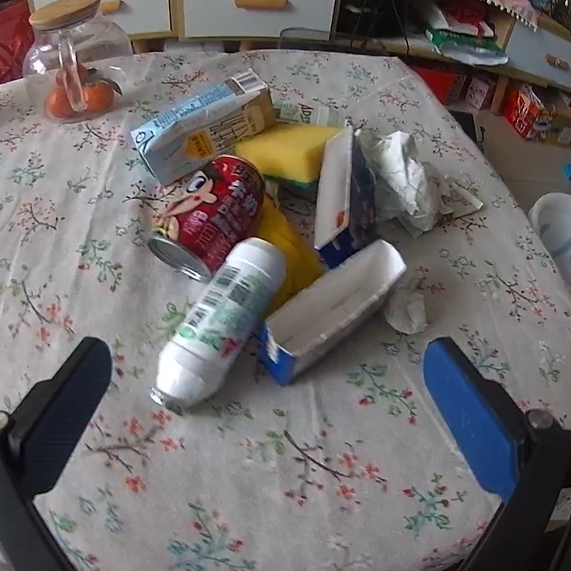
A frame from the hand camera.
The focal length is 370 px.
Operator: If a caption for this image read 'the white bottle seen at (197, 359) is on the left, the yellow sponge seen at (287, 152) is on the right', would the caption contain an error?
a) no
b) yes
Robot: a
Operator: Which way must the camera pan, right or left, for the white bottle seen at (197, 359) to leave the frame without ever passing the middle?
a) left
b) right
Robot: b
